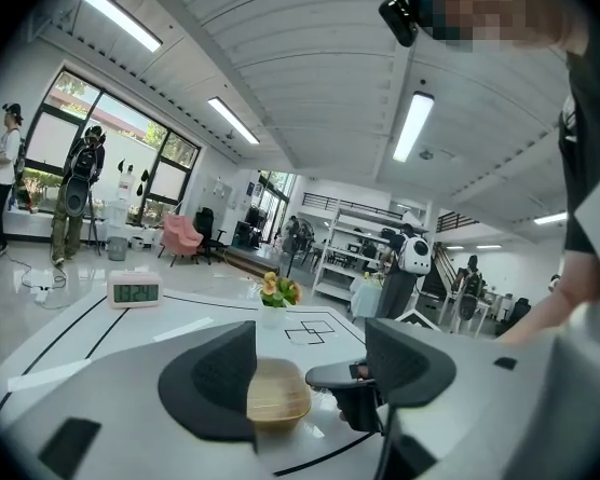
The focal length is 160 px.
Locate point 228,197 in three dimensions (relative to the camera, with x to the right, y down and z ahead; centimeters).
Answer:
(-186.5, -109.6, 403.4)

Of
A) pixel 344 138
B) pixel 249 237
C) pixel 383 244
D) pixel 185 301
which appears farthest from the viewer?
pixel 249 237

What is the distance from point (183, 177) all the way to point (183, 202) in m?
0.57

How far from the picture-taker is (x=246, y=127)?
233.0 cm

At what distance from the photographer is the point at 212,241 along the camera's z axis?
331.7 cm

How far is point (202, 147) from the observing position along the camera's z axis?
127.42 inches

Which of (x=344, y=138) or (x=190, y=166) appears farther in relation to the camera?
(x=190, y=166)

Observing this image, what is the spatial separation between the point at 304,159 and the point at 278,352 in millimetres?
3828

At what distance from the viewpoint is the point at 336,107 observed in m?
1.79

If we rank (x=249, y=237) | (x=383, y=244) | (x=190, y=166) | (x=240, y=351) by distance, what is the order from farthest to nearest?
(x=249, y=237) → (x=190, y=166) → (x=383, y=244) → (x=240, y=351)

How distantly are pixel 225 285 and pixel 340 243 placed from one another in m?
2.31

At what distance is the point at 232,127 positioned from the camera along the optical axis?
112.10 inches

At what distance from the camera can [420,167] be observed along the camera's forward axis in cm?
233.3

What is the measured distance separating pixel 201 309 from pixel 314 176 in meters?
3.61

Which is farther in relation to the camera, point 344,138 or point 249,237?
point 249,237

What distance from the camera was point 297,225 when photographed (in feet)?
12.36

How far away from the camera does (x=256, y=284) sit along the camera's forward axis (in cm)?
277.5

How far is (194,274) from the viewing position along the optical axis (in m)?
2.37

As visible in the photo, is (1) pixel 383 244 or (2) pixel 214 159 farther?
(2) pixel 214 159

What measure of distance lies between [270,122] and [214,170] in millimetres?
1930

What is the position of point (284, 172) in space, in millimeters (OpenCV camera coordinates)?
(-387, -1634, 3771)

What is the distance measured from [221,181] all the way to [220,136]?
1082 millimetres

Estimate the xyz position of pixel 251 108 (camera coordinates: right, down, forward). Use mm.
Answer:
(-740, -1958, 2032)
